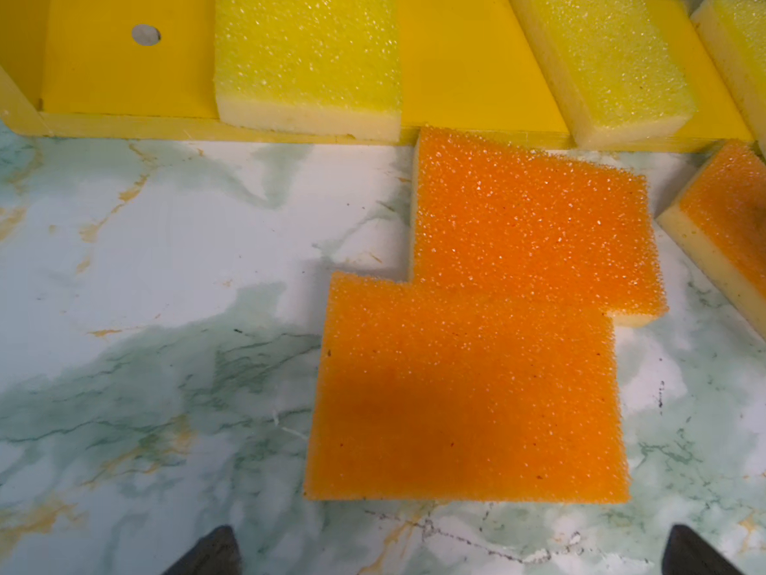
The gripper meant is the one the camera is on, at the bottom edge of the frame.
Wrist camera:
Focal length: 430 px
Question: What left-right and up-down translation of the end effector aligns it with the pale yellow sponge @ (307, 52), leaving depth alone in centimeters? Round it.
Answer: Left: 5 centimeters, up: 9 centimeters

Question: Determine if the end effector, advanced 30 centimeters along its pointing direction, would still be short of the pale yellow sponge @ (307, 52).
Answer: No

